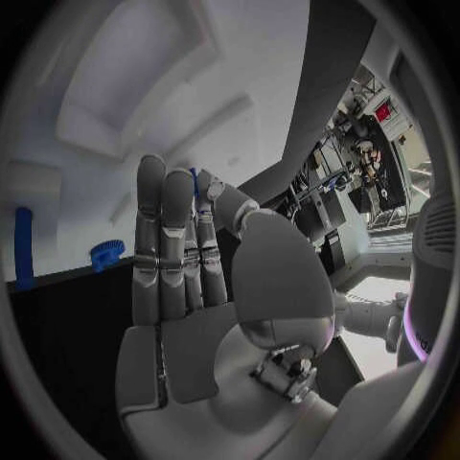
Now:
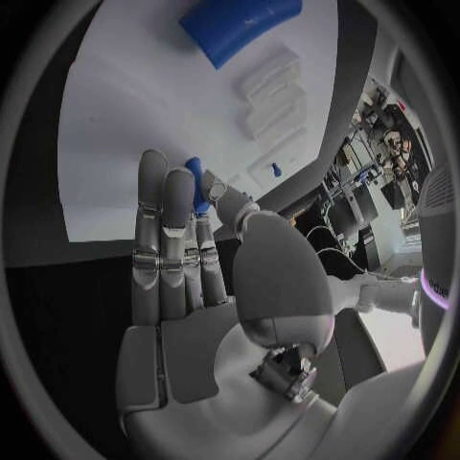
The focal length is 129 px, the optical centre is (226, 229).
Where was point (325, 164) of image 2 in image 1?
[293, 167]
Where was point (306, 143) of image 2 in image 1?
[258, 134]
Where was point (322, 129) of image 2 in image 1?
[288, 113]
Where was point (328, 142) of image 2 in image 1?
[298, 138]
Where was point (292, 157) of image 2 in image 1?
[235, 158]
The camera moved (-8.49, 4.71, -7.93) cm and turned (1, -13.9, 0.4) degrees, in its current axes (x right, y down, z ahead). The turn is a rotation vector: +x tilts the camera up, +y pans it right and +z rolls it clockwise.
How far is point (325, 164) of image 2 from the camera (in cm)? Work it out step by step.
In image 1: (293, 167)
Lens distortion: too large to triangulate
Depth by eye ~ 34.6 cm
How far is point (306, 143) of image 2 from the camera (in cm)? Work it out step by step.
In image 1: (258, 134)
Lens distortion: too large to triangulate
Depth by eye ~ 19.1 cm
